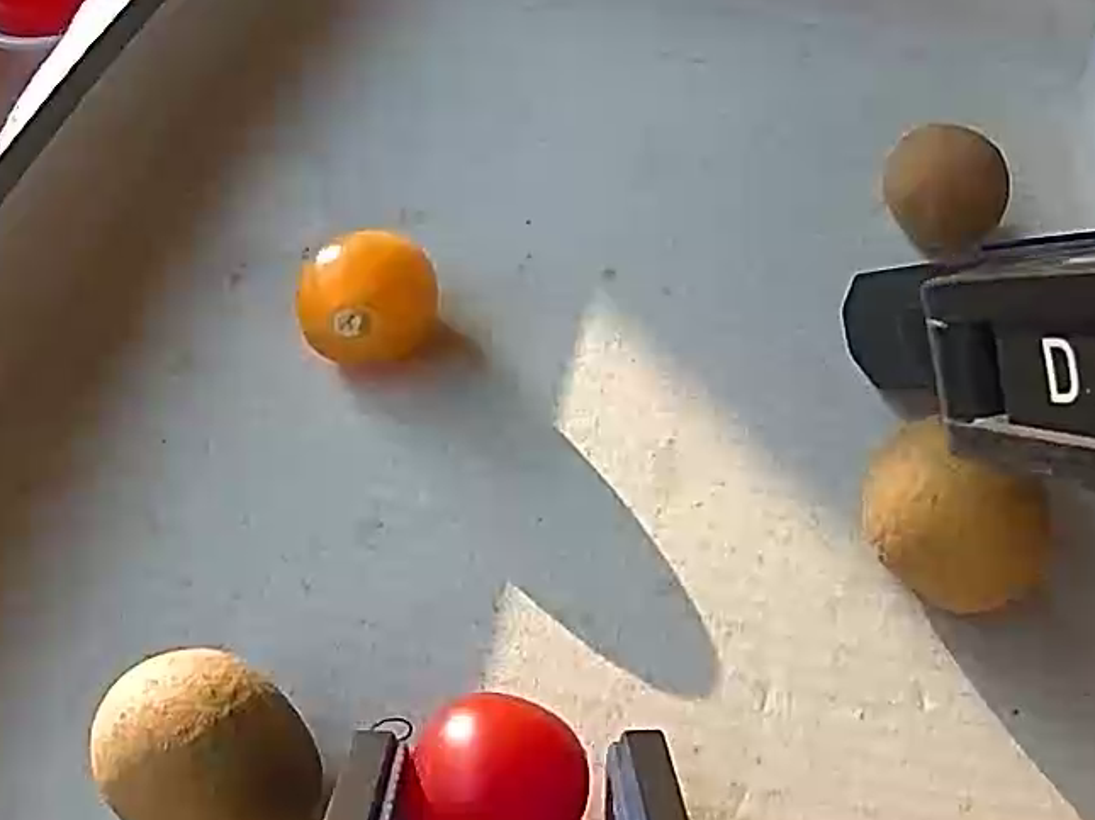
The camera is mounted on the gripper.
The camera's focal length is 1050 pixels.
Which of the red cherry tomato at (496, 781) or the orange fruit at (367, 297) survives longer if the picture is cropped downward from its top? the red cherry tomato
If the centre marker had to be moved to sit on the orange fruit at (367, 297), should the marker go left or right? left
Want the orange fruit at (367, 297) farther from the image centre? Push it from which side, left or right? right
